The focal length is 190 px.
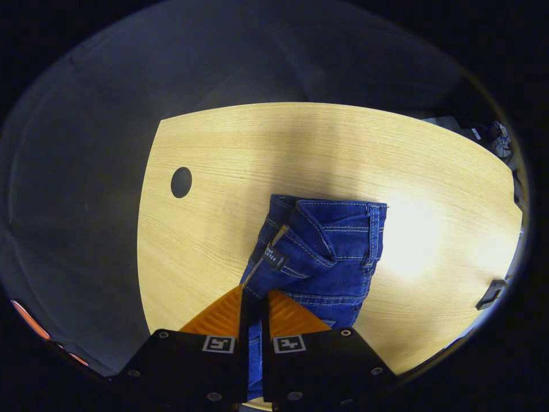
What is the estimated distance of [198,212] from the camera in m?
0.243

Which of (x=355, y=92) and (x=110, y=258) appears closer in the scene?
(x=110, y=258)

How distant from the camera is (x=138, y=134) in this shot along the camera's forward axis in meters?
0.236

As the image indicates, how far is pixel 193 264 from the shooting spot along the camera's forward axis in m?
0.246

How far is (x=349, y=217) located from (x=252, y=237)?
4.47 inches

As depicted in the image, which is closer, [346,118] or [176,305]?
[346,118]

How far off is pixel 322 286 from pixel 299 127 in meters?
0.189

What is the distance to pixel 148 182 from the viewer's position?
0.294 meters

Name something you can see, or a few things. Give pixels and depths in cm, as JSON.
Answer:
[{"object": "jeans", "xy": [335, 252], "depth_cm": 14.4}, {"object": "light wooden table", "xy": [283, 149], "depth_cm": 20.2}]

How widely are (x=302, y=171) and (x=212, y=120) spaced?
17.2 centimetres

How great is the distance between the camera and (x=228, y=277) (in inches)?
8.71

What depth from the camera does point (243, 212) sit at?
21.7 centimetres

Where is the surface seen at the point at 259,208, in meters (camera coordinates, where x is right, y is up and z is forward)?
(-0.017, -0.003, 0.209)

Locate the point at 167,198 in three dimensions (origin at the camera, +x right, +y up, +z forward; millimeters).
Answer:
(-180, 16, 272)

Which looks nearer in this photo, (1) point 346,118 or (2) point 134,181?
(1) point 346,118

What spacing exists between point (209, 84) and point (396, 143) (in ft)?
1.256

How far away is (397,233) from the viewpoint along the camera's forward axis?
0.154 m

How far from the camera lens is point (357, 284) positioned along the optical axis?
13.3 centimetres
